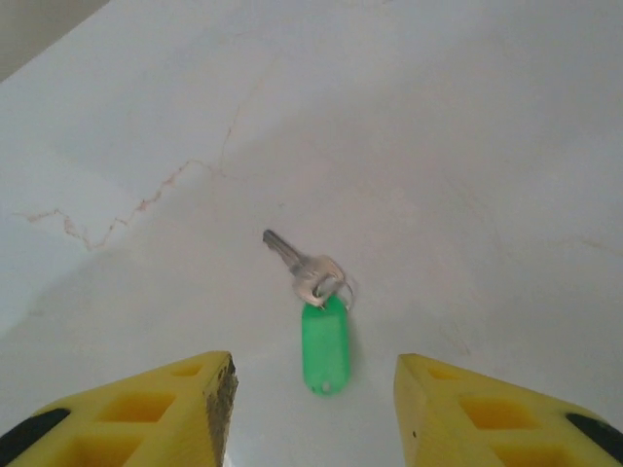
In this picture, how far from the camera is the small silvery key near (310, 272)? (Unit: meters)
0.202
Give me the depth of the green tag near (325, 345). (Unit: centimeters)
18.0
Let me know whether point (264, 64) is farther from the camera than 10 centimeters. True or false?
True.
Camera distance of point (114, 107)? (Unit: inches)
11.1
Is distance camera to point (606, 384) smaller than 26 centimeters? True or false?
True.
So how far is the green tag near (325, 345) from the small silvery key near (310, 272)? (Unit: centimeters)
4.0
